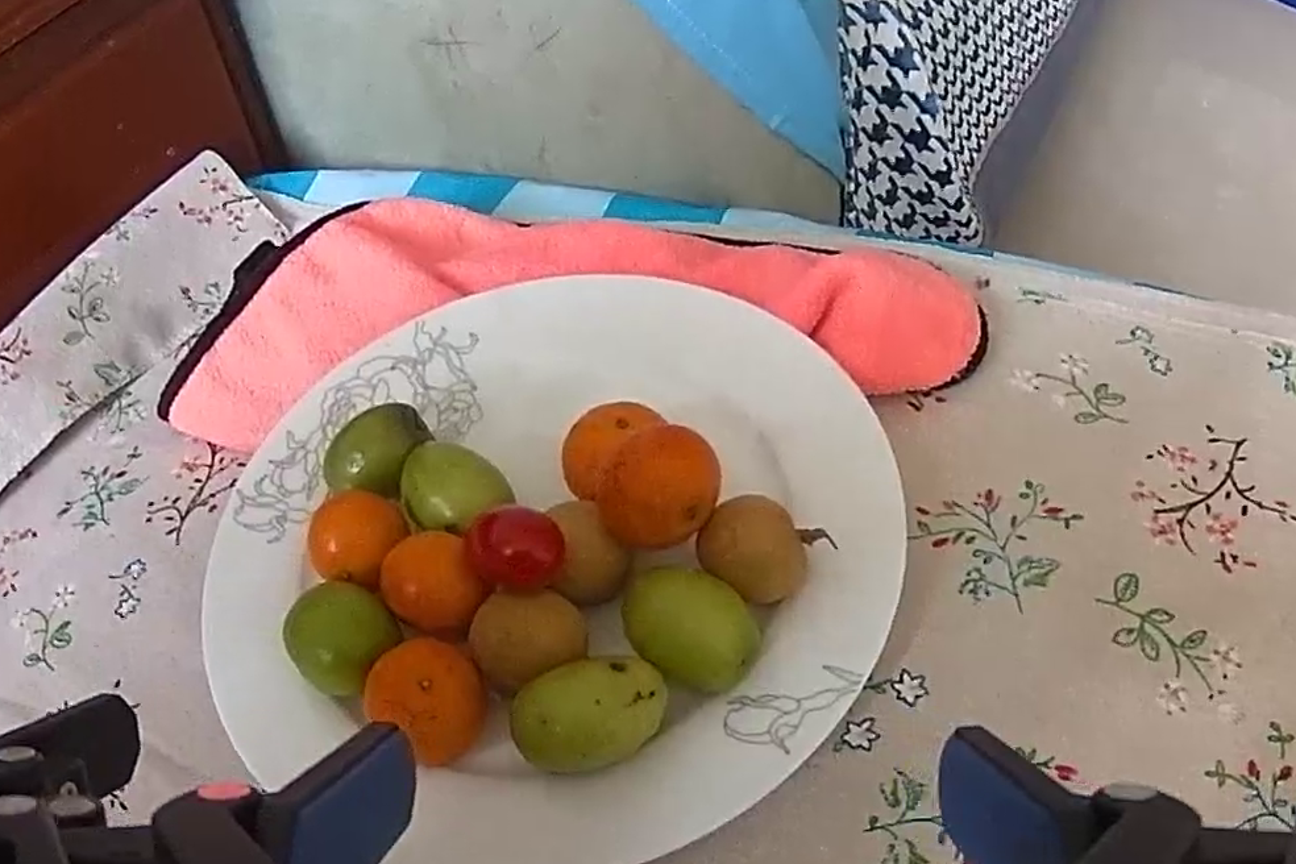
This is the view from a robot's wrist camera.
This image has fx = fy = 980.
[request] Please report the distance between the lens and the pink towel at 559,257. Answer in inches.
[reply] Approx. 13.4 inches
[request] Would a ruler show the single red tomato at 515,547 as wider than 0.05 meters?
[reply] Nope
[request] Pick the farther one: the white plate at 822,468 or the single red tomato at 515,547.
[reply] The white plate
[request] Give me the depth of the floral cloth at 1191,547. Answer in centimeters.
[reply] Approx. 26.3 centimeters
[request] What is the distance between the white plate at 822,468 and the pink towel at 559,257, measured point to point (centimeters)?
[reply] Approx. 13.1 centimeters
